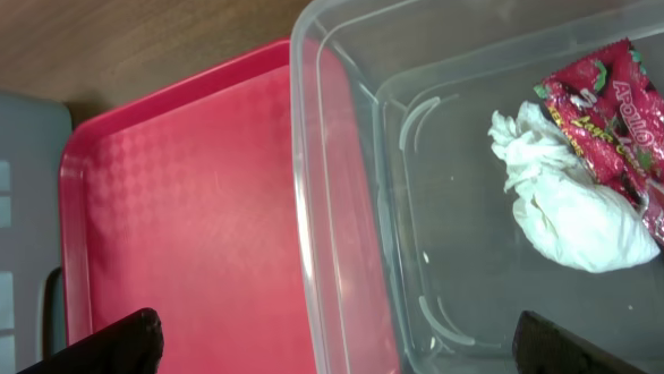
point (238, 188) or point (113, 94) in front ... Point (238, 188).
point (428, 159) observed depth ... 22.5cm.
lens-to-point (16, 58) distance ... 42.5cm.
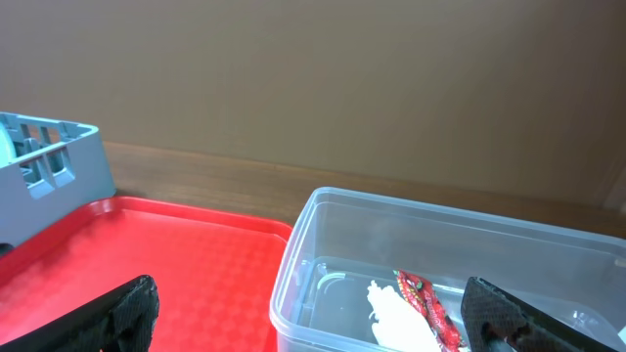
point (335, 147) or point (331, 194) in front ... Point (331, 194).
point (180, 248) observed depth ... 37.5cm.
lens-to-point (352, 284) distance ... 35.1cm.
